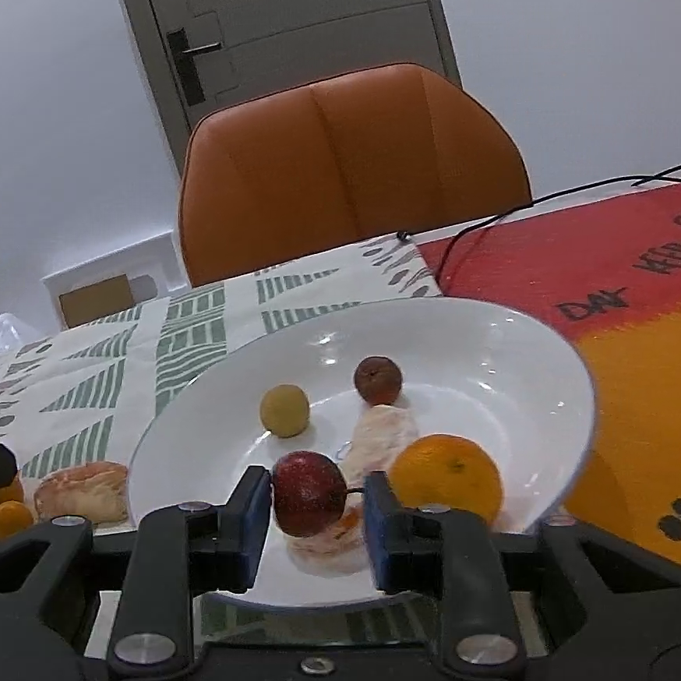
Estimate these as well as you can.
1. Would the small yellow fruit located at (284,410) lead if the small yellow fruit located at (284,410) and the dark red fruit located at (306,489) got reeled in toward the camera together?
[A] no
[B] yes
[A] no
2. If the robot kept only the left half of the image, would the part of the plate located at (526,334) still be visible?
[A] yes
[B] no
[B] no
